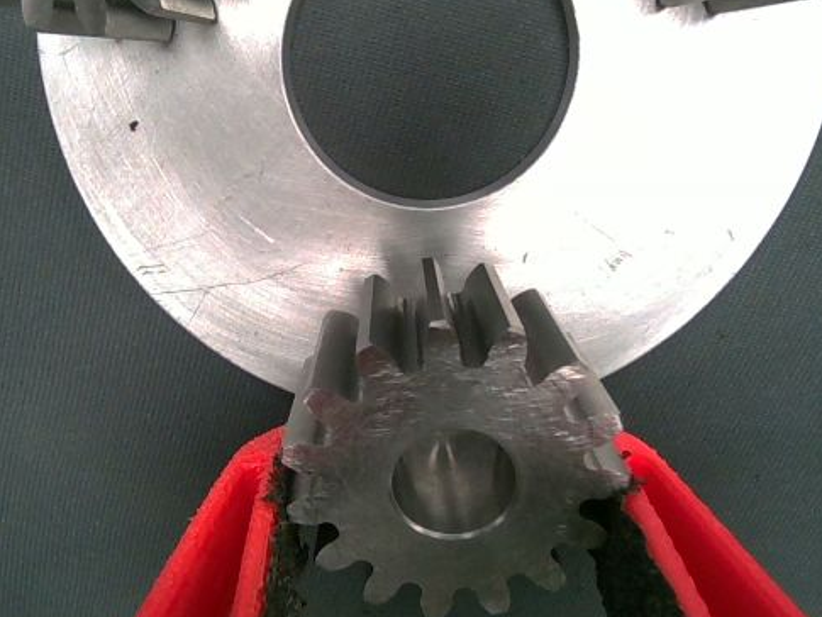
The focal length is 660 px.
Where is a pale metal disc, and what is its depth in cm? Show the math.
Position in the image: (675, 158)
Opposite edges: (58, 130), (817, 130)
Size in pixels = 817 − 58 = 759 px
Physical size ≈ 13.6 cm
Distance from the camera = focal length × physical size ÷ size in pixels = 660 × 13.6 ÷ 759 = 11.8 cm
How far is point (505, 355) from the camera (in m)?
0.074
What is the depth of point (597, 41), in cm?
11.1
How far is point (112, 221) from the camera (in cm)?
12.5
